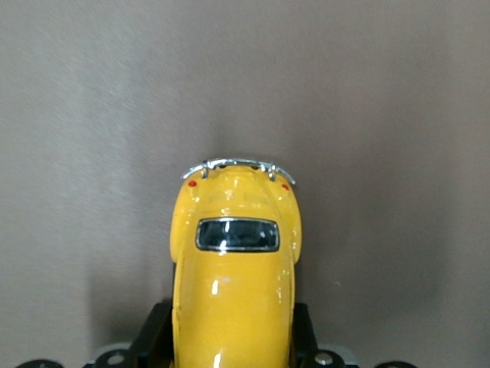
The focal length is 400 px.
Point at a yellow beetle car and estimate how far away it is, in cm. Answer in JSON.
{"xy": [236, 221], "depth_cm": 12.8}
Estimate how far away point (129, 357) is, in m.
0.117
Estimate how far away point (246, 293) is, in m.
0.125
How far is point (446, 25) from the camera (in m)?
0.158
